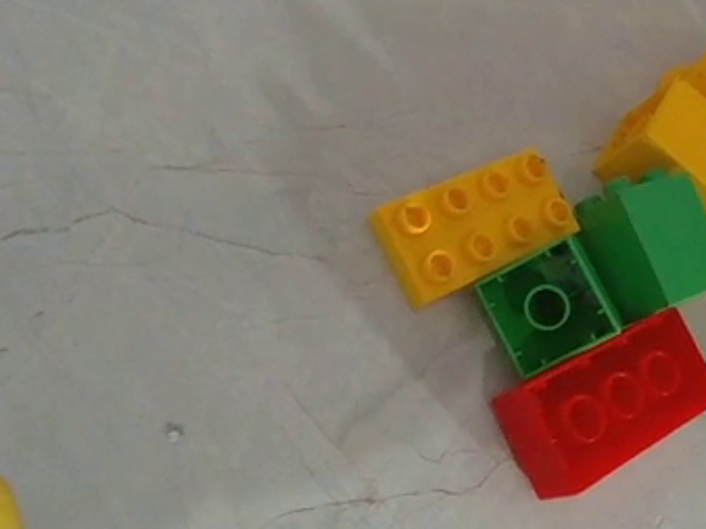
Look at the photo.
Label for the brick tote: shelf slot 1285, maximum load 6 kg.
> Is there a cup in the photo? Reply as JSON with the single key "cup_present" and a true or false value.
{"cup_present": false}
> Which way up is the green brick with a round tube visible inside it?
upside down
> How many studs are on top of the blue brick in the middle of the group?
There is no blue brick; the studded brick there is yellow, and it has eight studs.
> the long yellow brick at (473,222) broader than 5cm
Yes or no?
no
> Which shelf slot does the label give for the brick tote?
The label gives shelf slot 1285.
